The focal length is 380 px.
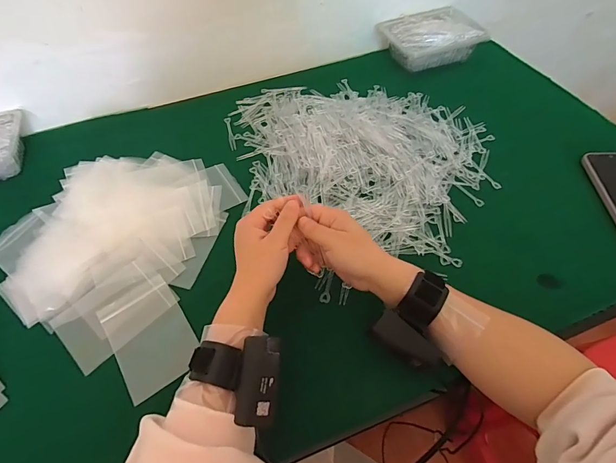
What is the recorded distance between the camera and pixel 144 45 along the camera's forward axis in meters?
0.614

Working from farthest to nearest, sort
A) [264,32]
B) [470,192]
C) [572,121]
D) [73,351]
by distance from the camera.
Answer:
[264,32], [572,121], [470,192], [73,351]

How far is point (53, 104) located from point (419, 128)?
0.606m

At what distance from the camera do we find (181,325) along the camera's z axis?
0.438 meters

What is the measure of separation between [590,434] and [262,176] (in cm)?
45.7

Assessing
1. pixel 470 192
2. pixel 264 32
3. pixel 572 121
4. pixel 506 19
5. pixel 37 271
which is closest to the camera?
pixel 37 271

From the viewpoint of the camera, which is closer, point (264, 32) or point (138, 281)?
point (138, 281)

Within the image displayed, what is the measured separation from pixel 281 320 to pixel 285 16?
523 millimetres

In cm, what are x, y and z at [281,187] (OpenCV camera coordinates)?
(-3.9, -6.5, 55.2)

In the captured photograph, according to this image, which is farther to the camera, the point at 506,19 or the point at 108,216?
the point at 506,19

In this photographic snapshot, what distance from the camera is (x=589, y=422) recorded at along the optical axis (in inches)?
11.59

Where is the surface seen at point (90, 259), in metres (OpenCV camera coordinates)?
(-0.272, 0.035, 0.472)

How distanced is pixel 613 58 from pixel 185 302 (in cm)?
142.7

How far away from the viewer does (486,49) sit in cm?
71.2

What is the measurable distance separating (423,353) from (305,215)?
0.607 ft

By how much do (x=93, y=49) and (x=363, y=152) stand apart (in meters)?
0.464

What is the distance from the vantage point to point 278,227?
40.2 centimetres

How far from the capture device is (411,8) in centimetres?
75.2

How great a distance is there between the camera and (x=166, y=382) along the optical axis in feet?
1.337

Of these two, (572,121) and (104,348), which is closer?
(104,348)

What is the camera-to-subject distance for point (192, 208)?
1.705 ft

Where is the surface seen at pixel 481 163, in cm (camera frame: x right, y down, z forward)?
(25.9, -10.2, 56.1)

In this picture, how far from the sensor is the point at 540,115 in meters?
0.606
